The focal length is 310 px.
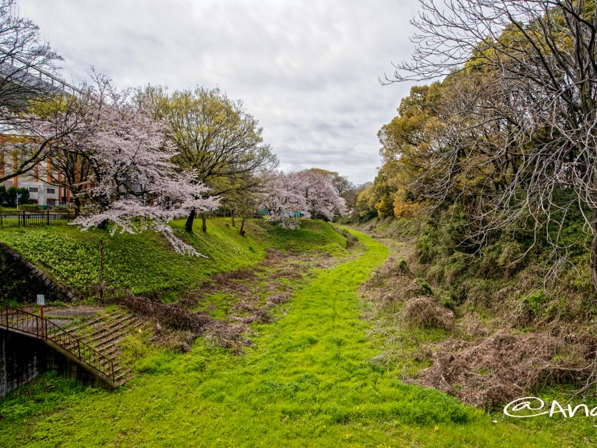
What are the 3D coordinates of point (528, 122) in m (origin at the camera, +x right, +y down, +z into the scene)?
(4.60, -2.03, 5.57)

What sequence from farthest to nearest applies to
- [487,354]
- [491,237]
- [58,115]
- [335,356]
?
[58,115], [491,237], [335,356], [487,354]

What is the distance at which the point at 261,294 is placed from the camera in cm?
1775

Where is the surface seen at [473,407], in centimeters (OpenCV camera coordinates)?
(408, 426, 665)

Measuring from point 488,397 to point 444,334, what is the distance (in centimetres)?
363

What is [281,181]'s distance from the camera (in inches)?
1646

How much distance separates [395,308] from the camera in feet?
42.6

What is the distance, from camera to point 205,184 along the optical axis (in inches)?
977

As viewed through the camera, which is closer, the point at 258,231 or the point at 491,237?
the point at 491,237

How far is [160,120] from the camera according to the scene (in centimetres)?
2225

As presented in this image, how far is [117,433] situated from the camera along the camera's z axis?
7.93 metres

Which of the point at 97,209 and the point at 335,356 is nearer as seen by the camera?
the point at 335,356

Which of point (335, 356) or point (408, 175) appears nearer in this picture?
point (335, 356)

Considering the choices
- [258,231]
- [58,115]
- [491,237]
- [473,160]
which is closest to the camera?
[473,160]

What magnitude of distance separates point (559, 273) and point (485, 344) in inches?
144

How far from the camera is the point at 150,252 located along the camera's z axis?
18.9m

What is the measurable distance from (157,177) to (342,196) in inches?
2397

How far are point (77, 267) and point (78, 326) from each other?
411 centimetres

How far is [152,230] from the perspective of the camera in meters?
21.2

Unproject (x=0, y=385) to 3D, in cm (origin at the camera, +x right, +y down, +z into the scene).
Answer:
(-837, 462, 1002)

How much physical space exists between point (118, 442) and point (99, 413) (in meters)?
1.48

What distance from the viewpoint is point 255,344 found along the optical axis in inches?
462

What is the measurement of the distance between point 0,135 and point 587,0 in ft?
89.8
